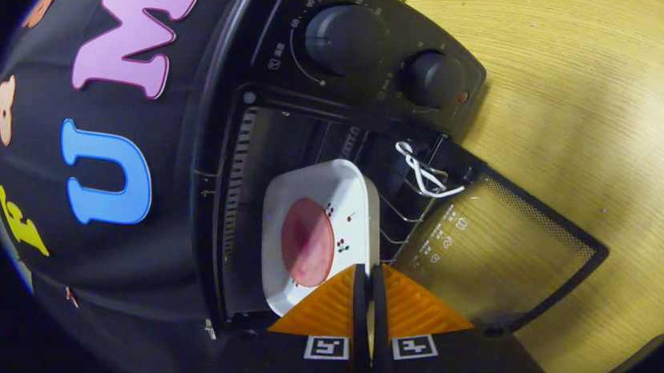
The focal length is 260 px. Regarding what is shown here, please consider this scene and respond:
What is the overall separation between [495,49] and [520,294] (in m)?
0.230

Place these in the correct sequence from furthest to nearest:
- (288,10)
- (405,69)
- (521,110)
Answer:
(521,110) > (405,69) > (288,10)

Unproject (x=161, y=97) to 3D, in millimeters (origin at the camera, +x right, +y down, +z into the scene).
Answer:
(-422, -224, 499)

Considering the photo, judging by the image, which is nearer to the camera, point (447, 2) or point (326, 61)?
point (326, 61)

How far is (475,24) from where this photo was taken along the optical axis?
17.6cm

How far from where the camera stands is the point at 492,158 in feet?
0.561

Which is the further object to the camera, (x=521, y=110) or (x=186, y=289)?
(x=186, y=289)

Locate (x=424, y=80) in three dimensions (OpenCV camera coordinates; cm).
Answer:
(4.7, -6.3, 12.0)

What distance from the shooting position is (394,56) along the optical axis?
0.371 ft

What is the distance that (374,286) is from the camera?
11.9 centimetres

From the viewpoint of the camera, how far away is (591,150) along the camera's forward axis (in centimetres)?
10.3

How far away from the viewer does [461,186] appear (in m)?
0.155

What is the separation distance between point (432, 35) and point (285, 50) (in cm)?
8.2

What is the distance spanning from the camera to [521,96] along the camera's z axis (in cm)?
14.8

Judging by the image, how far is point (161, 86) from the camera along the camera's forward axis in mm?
485

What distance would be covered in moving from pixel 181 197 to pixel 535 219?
75.6 cm

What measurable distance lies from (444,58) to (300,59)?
3.02 inches
